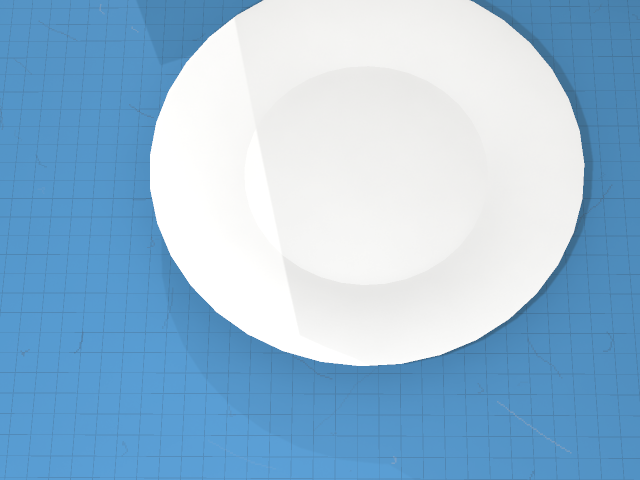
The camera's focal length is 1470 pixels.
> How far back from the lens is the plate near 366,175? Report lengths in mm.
~708 millimeters
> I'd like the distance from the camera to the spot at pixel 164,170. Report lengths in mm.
~698 millimeters
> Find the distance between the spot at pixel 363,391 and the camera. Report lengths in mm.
~669 millimeters
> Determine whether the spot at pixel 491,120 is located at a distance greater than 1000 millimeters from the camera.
no
